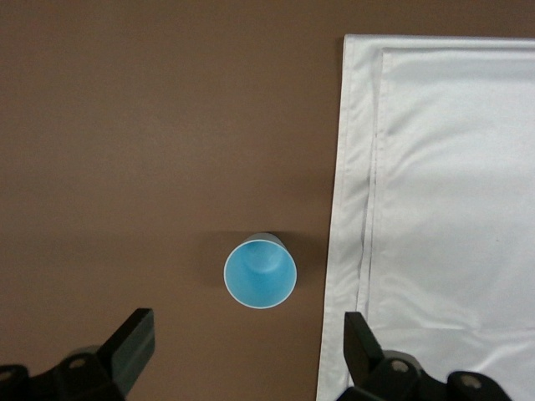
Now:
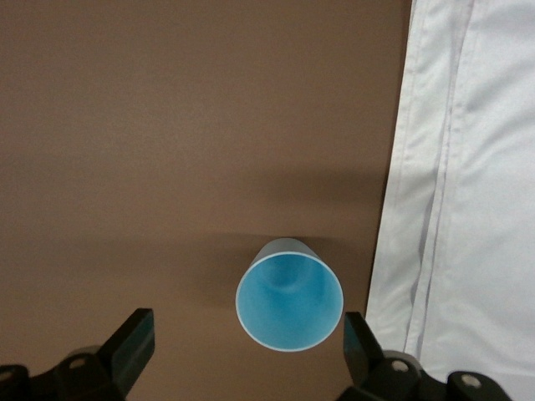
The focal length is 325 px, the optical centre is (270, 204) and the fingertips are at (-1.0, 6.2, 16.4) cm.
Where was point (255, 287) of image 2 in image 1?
[239, 269]
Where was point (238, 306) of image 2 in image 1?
[227, 283]
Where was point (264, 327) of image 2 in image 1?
[249, 299]
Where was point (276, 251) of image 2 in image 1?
[253, 239]
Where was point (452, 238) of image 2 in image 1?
[384, 228]
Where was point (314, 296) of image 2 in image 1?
[284, 276]
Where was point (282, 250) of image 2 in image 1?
[258, 238]
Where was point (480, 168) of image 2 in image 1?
[400, 175]
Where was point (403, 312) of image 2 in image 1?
[352, 284]
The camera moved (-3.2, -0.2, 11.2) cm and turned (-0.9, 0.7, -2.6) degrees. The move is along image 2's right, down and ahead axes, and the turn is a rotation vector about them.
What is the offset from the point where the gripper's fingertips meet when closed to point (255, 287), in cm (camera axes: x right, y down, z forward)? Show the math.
In image 1: (239, 269)
Lens distortion: small
Without the rotation = (239, 269) rotated by (0.9, -0.7, 2.6) degrees = (232, 262)
Parallax in y = 262 - 287 = -25 px
Pixels from centre = 262 - 204 = 58 px
Depth = (focal length · move down - pixels from centre · move ahead) / parallax = (325 · (-0.2) - 58 · 11.2) / (-25) = (-65 - 649.6) / (-25) = -714.6 / (-25) = 28.6 cm
Right of the camera = (x - centre x) · depth / focal length = (255 - 270) · 28.6 / 325 = -1.3 cm
Down from the camera = (y - centre y) · depth / focal length = (287 - 204) · 28.6 / 325 = 7.3 cm
Offset = (right, down, depth) - fingertips = (-1.3, 7.3, 28.6) - (-1.0, 6.2, 16.4) = (-0.3, 1.1, 12.2) cm
Between the fingers? no
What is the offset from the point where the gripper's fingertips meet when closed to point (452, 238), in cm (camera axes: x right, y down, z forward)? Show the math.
In image 1: (384, 228)
Lens distortion: small
Without the rotation = (384, 228) rotated by (0.9, -0.7, 2.6) degrees = (378, 228)
Parallax in x = 378 - 452 = -74 px
Pixels from centre = 378 - 270 = 108 px
Depth = (focal length · move right - pixels from centre · move ahead) / parallax = (325 · (-3.2) - 108 · 11.2) / (-74) = (-1040 - 1209.6) / (-74) = -2249.6 / (-74) = 30.4 cm
Right of the camera ≈ 17.2 cm
Down from the camera ≈ 3.2 cm
Offset = (right, down, depth) - fingertips = (17.2, 3.2, 30.4) - (-1.0, 6.2, 16.4) = (18.2, -3.0, 14.0) cm
Between the fingers? no
